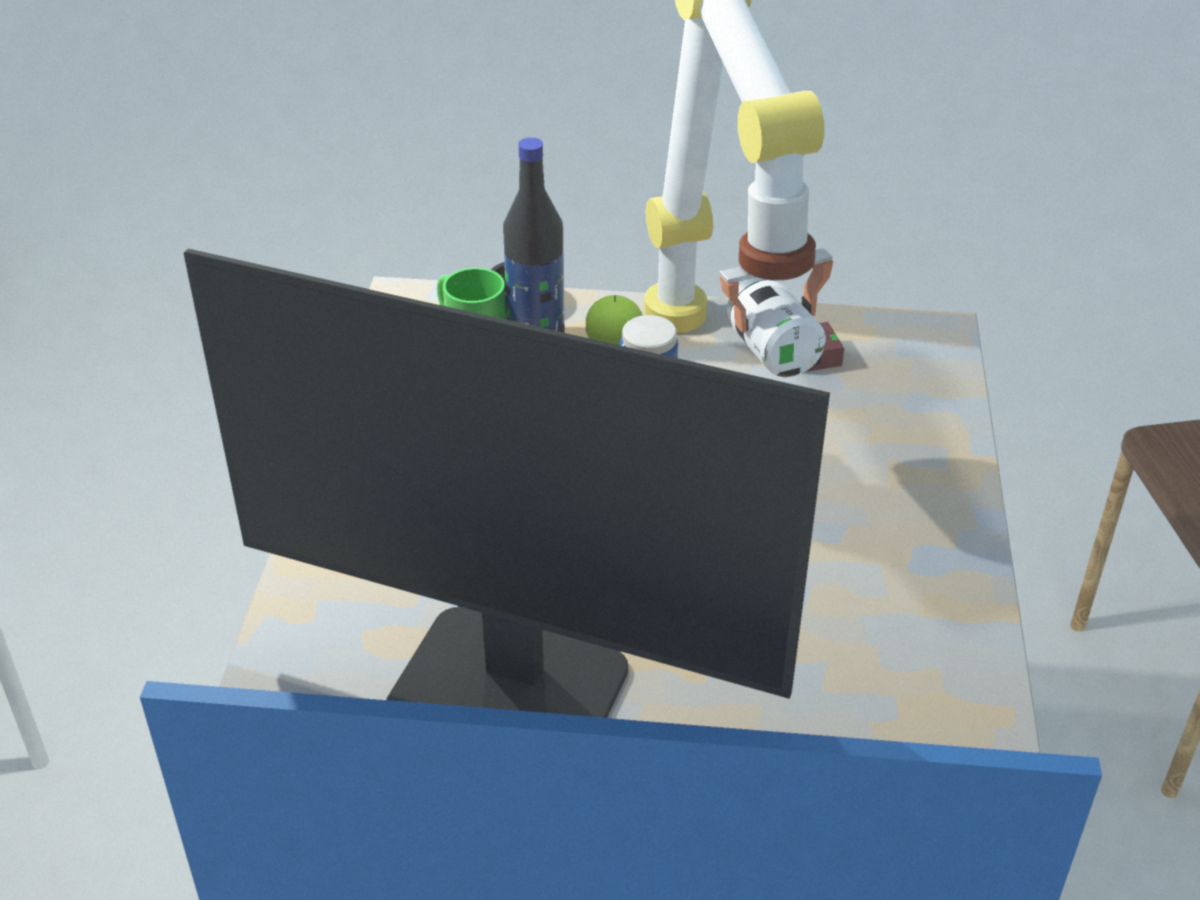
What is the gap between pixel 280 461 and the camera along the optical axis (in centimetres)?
149.4

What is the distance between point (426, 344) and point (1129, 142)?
339.9 centimetres

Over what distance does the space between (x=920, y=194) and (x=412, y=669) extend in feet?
9.094

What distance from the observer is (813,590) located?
5.603 ft

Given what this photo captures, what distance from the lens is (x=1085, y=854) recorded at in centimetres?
247.2

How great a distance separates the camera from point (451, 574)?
1508 millimetres

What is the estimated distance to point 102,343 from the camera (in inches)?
138.23

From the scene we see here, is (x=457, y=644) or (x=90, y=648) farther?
(x=90, y=648)

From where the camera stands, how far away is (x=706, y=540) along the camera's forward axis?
4.443 feet

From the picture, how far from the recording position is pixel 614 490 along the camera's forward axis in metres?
1.356

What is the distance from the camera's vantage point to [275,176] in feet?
13.374

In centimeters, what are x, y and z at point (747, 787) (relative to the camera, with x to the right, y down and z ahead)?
(13.4, 30.8, 140.0)

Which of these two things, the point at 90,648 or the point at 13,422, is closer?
the point at 90,648

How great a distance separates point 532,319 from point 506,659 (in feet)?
1.836

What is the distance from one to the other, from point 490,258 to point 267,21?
1.535 m

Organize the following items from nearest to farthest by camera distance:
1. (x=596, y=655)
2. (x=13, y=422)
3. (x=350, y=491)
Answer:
(x=350, y=491) → (x=596, y=655) → (x=13, y=422)

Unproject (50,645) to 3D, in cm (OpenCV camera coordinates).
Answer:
(-100.5, 35.8, 280.9)
